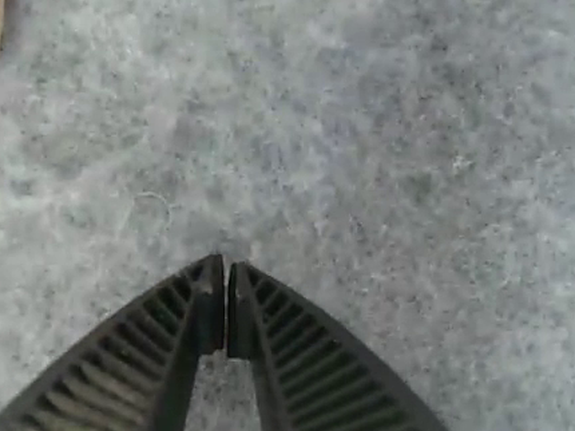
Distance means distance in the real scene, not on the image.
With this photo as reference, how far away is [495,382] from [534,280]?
25 mm

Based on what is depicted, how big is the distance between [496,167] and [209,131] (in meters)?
0.069

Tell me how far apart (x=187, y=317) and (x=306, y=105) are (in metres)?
0.059

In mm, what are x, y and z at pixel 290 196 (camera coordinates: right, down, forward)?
(1, -4, 139)

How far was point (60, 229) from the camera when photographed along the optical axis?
0.428ft

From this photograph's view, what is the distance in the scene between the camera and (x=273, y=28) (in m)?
0.139

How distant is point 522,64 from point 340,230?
0.198 ft

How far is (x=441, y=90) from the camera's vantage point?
145mm

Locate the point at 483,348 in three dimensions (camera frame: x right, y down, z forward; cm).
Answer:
(4.5, 3.0, 14.5)

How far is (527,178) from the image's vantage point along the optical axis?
5.82 inches

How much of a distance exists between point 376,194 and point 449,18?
0.153 feet

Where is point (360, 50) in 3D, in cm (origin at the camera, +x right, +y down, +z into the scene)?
(1.7, -3.9, 14.3)

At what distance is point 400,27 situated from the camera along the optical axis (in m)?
0.144

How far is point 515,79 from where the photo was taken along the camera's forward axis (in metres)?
0.148

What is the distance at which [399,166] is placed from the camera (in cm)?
14.3

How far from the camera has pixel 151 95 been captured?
13.5cm

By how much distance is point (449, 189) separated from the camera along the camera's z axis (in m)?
0.145

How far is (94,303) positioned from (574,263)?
0.111 m
